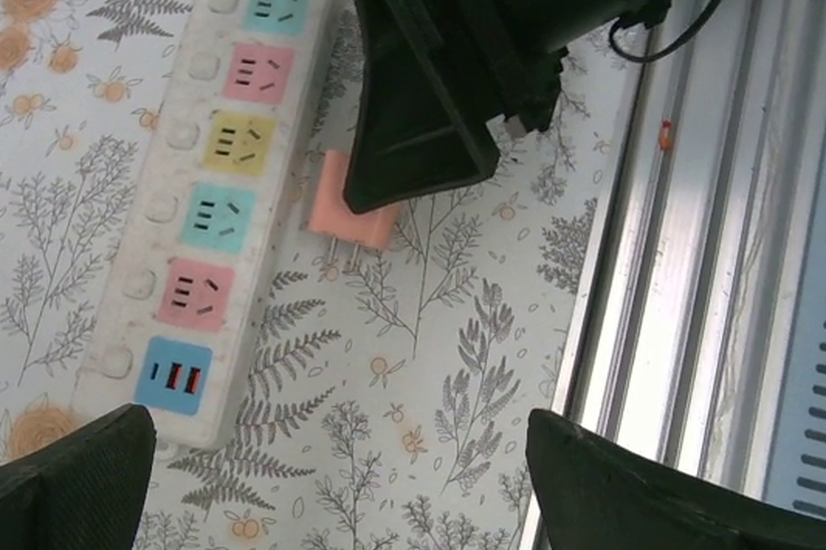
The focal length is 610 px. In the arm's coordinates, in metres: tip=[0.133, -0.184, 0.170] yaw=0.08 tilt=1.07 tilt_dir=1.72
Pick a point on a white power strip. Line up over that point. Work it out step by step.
White power strip: at (171, 350)
Going straight down, the gripper lands at: (382, 441)
Gap right in the image ~ -0.102 m
Gap up in the image ~ 0.043 m
Image right, in the arm's axes = (cos(yaw), sin(yaw)) = (cos(0.08), sin(0.08)) = (0.997, 0.080)
Image up, in the arm's axes = (-sin(yaw), cos(yaw)) = (-0.080, 0.997)
Move = gap right * image right + gap up * image up = -0.102 * (0.997, 0.080) + 0.043 * (-0.080, 0.997) = (-0.105, 0.035) m
Target = tip + move = (0.133, -0.184) + (-0.105, 0.035) = (0.028, -0.149) m
Length of the move = sqrt((-0.105)**2 + 0.035**2) = 0.111 m
Lined up already (within 0.02 m)? 0.111 >= 0.02, so no
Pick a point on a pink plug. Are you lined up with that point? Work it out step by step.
Pink plug: at (332, 219)
Going straight down, the gripper lands at: (382, 441)
Gap right in the image ~ -0.022 m
Gap up in the image ~ 0.111 m
Image right, in the arm's axes = (cos(yaw), sin(yaw)) = (cos(0.08), sin(0.08)) = (0.997, 0.080)
Image up, in the arm's axes = (-sin(yaw), cos(yaw)) = (-0.080, 0.997)
Move = gap right * image right + gap up * image up = -0.022 * (0.997, 0.080) + 0.111 * (-0.080, 0.997) = (-0.031, 0.109) m
Target = tip + move = (0.133, -0.184) + (-0.031, 0.109) = (0.102, -0.075) m
Length of the move = sqrt((-0.031)**2 + 0.109**2) = 0.113 m
Lined up (within 0.02 m)? 0.113 >= 0.02, so no
